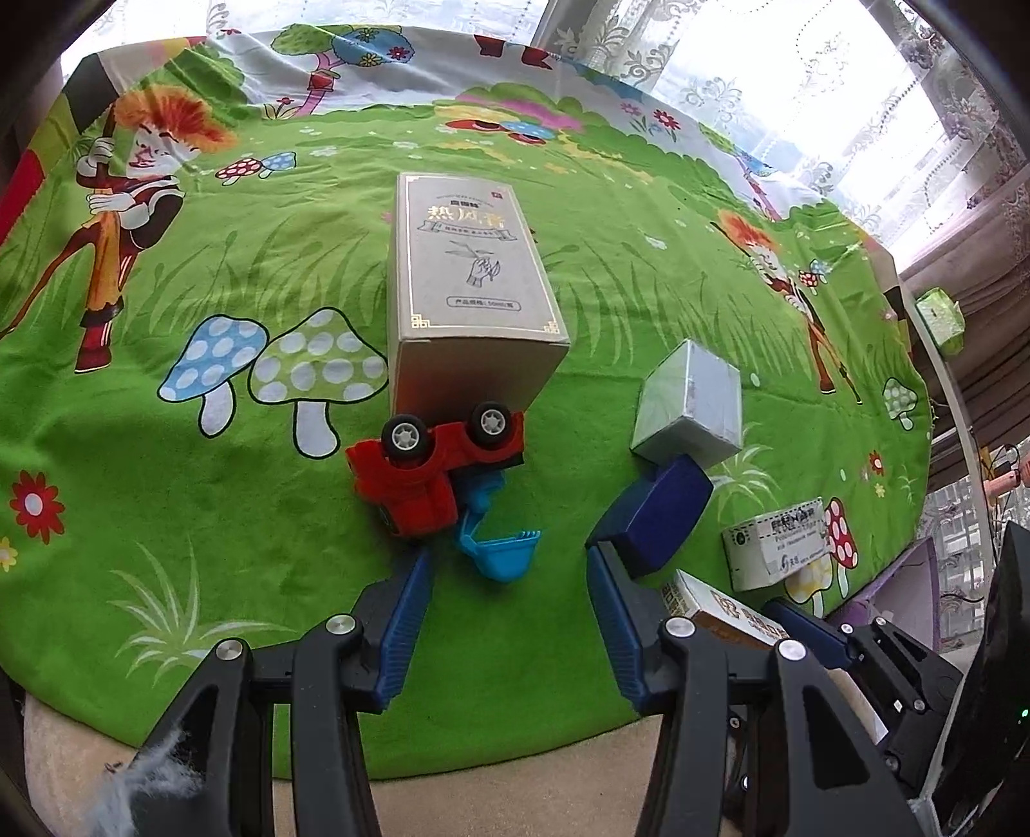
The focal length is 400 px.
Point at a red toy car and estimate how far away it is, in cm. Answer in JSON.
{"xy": [402, 469], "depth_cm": 10.7}
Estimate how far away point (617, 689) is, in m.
0.129
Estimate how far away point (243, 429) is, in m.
0.122
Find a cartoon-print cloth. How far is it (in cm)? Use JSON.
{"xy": [180, 507], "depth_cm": 10.6}
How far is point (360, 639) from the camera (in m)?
0.074
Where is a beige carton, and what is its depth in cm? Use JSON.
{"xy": [477, 329], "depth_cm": 10.8}
